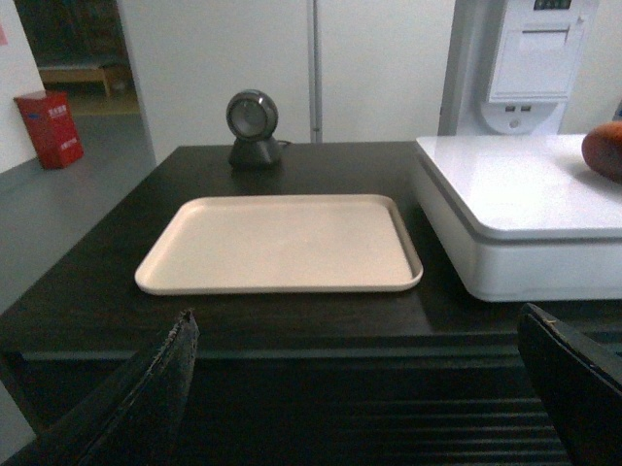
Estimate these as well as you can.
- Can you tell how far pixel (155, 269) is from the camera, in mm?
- 436 mm
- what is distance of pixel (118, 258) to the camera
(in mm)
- 463 mm
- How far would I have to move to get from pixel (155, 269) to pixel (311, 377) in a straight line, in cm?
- 22 cm
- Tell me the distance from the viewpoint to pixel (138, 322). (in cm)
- 37 cm
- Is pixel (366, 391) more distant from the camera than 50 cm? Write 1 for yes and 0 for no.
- 0
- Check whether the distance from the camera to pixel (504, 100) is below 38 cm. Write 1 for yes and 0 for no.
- 0
